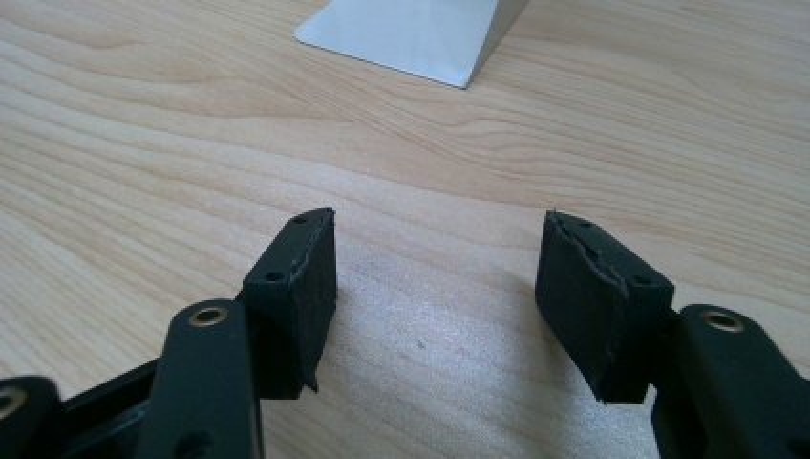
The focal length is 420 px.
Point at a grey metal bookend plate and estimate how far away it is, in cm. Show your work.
Position in the image: (430, 39)
Opposite edges: (306, 43), (497, 43)
Size in pixels = 497 - 306 = 191 px
Real size ≈ 8.1 cm
Distance = focal length · real size / size in pixels = 420 · 8.1 / 191 = 17.8 cm
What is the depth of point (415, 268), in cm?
11.2
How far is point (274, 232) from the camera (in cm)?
11.9
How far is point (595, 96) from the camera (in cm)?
16.1
